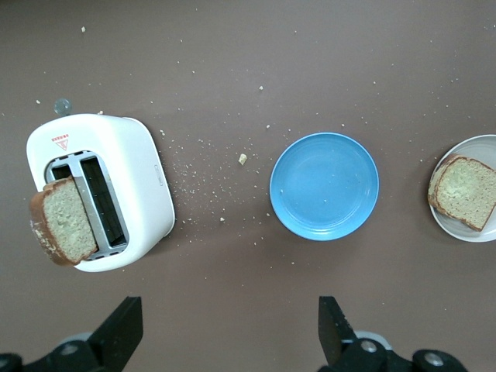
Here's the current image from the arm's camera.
Q: If the camera's axes are x right, y down, z forward, what are the coordinates of the toaster relative to the camera, in inches?
A: [-7.5, -1.8, 15.8]
